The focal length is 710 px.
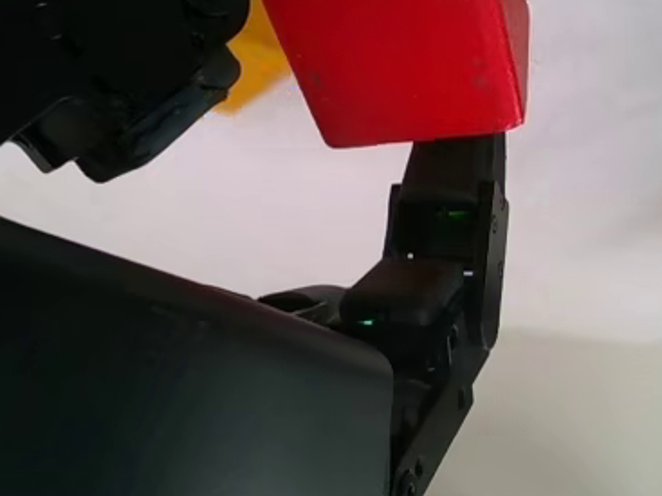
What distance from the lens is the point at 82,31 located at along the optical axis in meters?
0.079

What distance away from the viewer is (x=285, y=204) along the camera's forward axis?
1.553 feet

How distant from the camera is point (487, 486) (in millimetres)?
1018

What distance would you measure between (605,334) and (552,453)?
0.239 metres

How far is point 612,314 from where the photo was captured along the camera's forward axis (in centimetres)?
82.2

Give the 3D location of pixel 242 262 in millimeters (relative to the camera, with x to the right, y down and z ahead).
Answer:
(-75, 11, 605)

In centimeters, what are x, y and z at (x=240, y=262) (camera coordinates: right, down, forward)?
(-7.6, 1.1, 60.5)

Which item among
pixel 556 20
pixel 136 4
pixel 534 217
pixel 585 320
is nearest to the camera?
pixel 136 4

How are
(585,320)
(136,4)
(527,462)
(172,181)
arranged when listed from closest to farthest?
1. (136,4)
2. (172,181)
3. (585,320)
4. (527,462)

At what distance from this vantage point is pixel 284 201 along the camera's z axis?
466mm

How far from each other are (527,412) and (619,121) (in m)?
0.763

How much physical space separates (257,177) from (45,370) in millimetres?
375

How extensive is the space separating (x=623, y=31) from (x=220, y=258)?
0.387 meters

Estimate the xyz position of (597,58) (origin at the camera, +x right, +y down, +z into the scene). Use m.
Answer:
(0.118, -0.083, 0.305)

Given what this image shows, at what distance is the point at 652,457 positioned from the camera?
1.220 meters

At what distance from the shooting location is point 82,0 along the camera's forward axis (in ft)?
0.257

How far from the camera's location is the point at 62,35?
7.7cm

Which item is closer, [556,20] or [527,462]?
[556,20]

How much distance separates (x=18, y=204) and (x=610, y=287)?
538 millimetres

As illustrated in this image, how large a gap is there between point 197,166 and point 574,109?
213 millimetres

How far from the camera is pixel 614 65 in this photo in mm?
311

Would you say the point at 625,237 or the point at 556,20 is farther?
the point at 625,237

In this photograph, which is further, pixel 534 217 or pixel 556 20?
pixel 534 217
